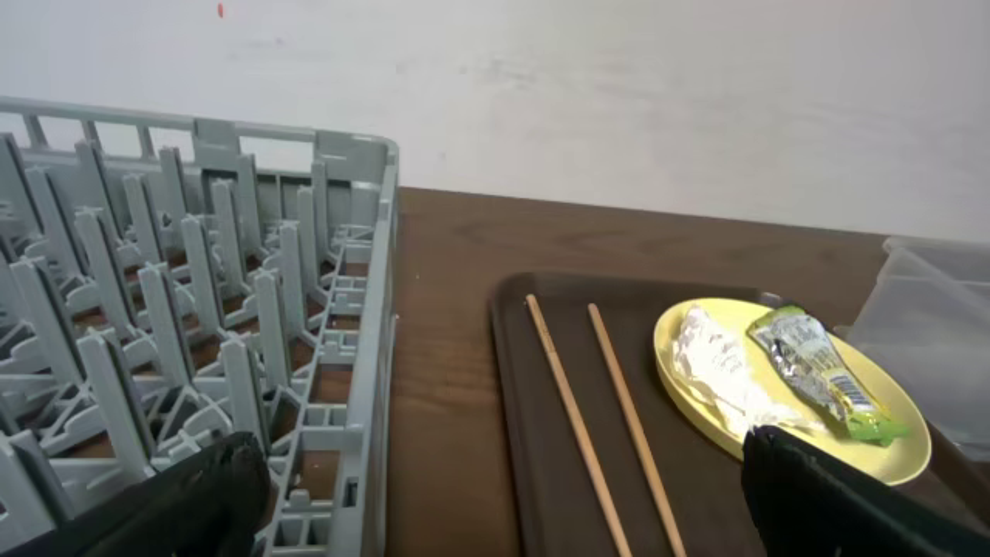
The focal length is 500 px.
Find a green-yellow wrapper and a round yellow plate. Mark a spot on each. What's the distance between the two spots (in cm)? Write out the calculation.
Green-yellow wrapper: at (785, 331), depth ≈ 39.6 cm
Round yellow plate: at (894, 463), depth ≈ 31.9 cm
Gap across the image ≈ 8.1 cm
Depth gap = 39.6 − 31.9 = 7.7 cm
Distance = √(gap across the image² + depth gap²) = √(8.1² + 7.7²) = 11.2 cm
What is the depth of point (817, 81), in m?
0.577
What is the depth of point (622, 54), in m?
0.545
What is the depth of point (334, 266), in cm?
42.0
